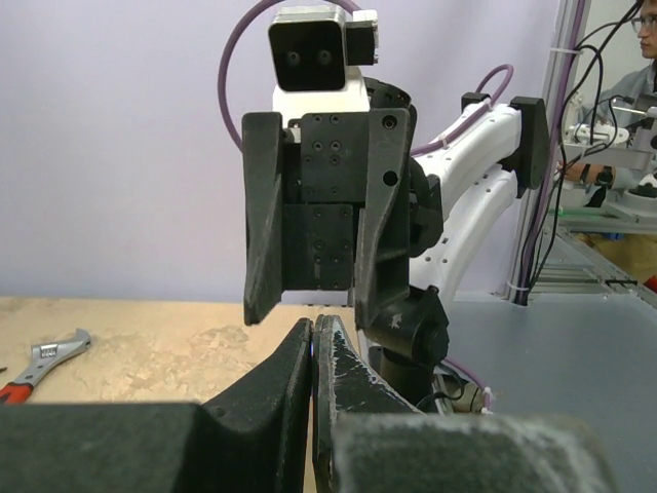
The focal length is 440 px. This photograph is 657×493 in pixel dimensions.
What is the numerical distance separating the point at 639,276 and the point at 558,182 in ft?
3.180

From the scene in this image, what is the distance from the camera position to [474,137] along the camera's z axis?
0.449 meters

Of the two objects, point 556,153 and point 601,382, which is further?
point 556,153

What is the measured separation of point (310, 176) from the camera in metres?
0.250

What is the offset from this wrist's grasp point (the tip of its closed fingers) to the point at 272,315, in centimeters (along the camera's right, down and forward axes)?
(-8.8, 8.7, 57.5)

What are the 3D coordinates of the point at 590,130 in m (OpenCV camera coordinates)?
(0.424, -0.187, 0.699)

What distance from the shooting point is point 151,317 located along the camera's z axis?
702 mm

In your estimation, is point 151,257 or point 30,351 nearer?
point 30,351

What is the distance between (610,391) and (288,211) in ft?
1.773

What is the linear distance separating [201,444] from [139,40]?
75.0cm

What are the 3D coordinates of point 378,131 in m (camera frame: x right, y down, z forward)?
(0.026, -0.060, 0.233)

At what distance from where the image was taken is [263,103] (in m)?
0.688

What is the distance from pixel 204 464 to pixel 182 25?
731 mm

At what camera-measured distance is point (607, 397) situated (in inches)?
21.62

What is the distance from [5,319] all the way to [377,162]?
701 millimetres

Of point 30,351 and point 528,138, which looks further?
point 30,351

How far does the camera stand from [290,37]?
24.2cm

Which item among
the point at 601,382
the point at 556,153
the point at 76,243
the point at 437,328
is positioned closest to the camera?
the point at 437,328

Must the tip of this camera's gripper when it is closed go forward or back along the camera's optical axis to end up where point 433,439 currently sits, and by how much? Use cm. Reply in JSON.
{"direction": "back", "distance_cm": 11.6}

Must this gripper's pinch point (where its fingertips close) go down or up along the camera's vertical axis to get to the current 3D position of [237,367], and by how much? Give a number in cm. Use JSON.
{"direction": "down", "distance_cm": 13.5}

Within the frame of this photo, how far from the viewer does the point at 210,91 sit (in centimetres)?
68.4

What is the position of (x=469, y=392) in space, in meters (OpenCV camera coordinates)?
(0.175, 0.181, 0.541)

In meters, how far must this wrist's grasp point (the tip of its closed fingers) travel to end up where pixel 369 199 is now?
0.086

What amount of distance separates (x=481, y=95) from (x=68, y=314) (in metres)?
0.675

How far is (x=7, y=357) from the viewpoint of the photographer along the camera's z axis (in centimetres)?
59.2

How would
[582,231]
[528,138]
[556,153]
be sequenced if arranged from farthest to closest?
[582,231] > [556,153] > [528,138]

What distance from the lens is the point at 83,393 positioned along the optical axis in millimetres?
531
